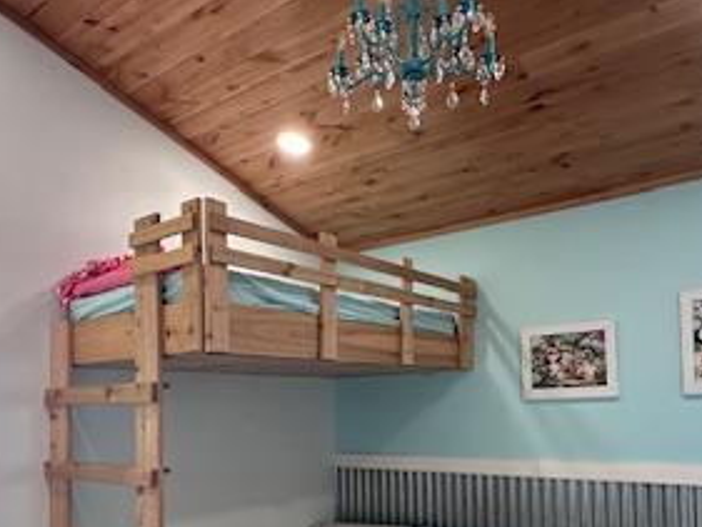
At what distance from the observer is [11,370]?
2585mm

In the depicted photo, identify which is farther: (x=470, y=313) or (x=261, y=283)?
(x=470, y=313)

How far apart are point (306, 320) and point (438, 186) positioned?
54.3 inches

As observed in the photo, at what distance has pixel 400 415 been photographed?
3946 mm

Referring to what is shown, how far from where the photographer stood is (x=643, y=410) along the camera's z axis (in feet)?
10.3

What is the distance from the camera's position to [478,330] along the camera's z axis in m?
3.74

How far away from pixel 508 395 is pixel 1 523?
2.60m

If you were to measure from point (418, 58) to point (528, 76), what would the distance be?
3.39 feet

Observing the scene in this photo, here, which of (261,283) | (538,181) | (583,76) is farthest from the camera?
(538,181)

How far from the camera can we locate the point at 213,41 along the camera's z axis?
9.64 ft

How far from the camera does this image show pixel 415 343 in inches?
127

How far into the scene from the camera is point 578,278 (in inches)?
137

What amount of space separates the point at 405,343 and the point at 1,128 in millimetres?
2000

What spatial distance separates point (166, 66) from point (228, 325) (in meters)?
1.48

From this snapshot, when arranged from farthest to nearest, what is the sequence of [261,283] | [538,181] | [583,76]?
1. [538,181]
2. [583,76]
3. [261,283]

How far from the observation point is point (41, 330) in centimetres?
273

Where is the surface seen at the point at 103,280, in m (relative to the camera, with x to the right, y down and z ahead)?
(-0.99, 0.09, 2.56)

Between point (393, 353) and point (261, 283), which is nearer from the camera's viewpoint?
point (261, 283)

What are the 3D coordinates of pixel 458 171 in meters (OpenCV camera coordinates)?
(0.53, -0.42, 3.46)

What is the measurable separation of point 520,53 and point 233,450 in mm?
2371

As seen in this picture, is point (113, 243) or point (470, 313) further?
point (470, 313)

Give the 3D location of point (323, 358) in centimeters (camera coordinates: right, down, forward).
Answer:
(-12, 41, 260)

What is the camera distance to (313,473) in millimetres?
3978
